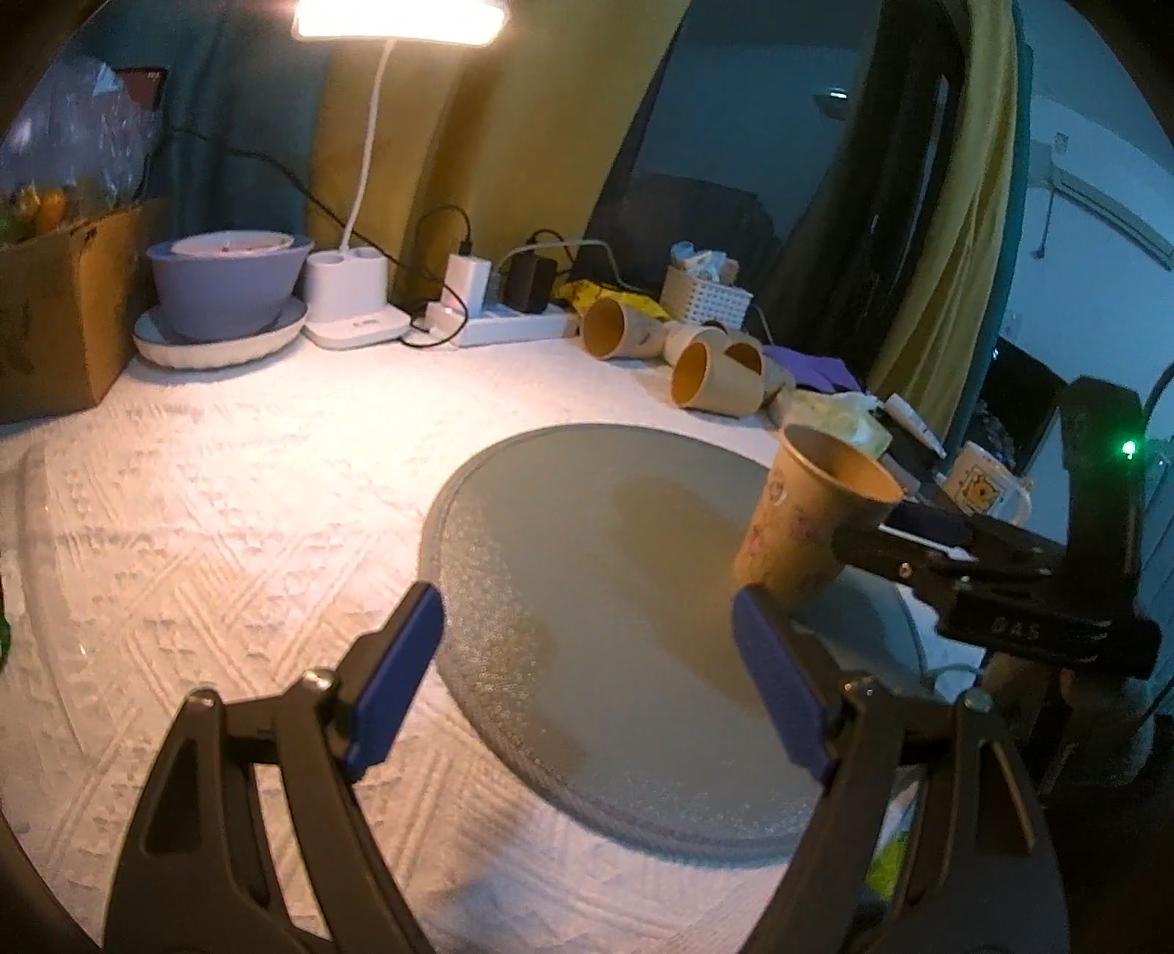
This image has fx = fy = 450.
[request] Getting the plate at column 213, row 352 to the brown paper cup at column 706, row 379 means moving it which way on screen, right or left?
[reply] right
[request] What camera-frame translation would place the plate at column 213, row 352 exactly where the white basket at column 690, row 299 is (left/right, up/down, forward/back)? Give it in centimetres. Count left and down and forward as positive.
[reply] [-42.0, -14.0, 30.9]
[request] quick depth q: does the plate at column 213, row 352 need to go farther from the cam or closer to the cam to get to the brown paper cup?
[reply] farther
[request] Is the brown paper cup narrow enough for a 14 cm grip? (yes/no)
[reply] Yes
